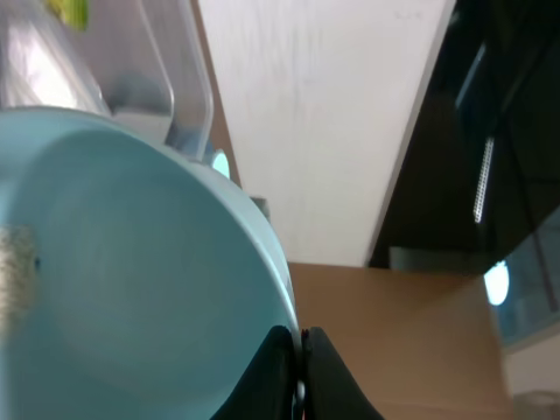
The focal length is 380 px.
Quick one: depth of the bowl at <91, 257> (mm)? -> approximately 133 mm
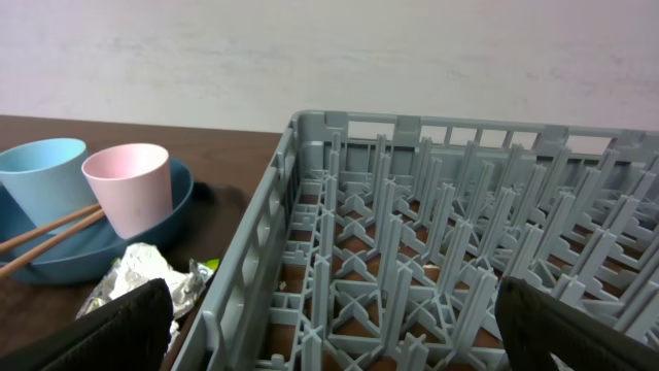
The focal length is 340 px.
Quick one: depth of point <69, 290> (mm)? -> approximately 294 mm
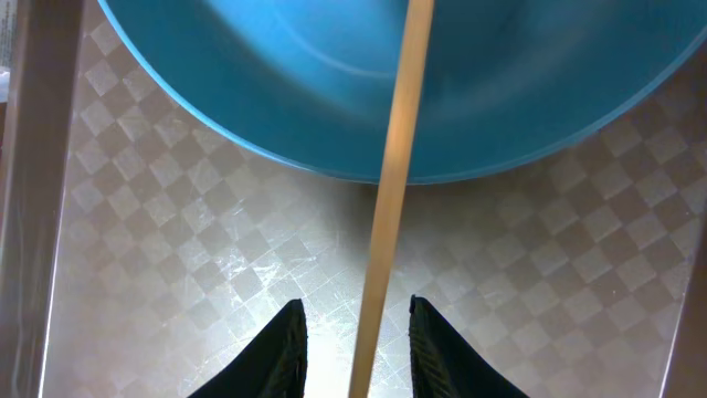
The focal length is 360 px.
Quick one: depth of the blue plate at <276, 76> (mm)? -> approximately 144 mm
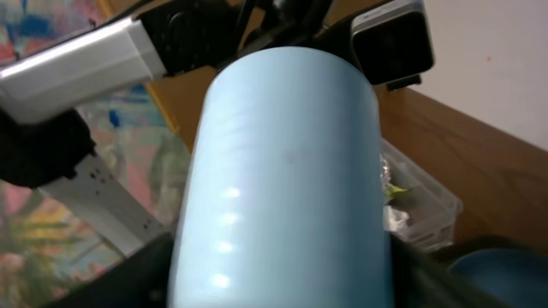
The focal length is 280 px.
Quick one: depth of the light-blue cup at <282, 172> (mm)? -> approximately 73 mm
